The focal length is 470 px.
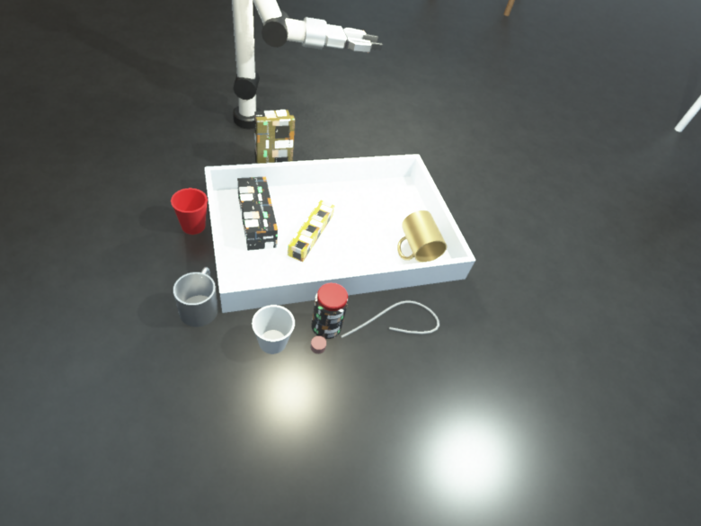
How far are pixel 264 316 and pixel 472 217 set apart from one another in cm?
68.6

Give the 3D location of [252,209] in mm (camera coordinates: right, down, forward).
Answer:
(-237, -129, 1146)

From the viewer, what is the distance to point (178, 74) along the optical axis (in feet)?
5.196

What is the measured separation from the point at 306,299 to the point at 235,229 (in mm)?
275

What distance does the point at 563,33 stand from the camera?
7.417 feet

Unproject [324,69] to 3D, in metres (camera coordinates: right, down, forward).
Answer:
(-0.095, -0.713, 1.738)

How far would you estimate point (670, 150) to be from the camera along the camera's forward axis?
5.682ft

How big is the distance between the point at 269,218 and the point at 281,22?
1.618 feet

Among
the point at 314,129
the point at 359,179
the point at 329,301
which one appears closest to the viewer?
the point at 329,301

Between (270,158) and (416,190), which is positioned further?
(416,190)

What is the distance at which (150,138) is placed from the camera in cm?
135.9

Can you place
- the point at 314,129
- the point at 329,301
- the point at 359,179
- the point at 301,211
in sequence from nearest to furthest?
the point at 329,301, the point at 301,211, the point at 359,179, the point at 314,129

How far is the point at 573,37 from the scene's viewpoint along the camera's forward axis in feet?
7.384

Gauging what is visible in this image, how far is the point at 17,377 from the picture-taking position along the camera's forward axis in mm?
884

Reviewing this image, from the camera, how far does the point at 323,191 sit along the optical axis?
4.329 ft

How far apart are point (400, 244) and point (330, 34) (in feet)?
1.857

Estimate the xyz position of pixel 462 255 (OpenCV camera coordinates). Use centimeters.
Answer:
(27.8, -1.8, 117.4)

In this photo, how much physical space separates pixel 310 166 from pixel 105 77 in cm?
79.0

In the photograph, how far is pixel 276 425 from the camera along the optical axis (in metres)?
0.898

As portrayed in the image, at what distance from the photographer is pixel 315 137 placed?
1.476m

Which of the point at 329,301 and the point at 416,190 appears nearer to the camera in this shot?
the point at 329,301

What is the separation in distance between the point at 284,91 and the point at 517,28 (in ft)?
4.229
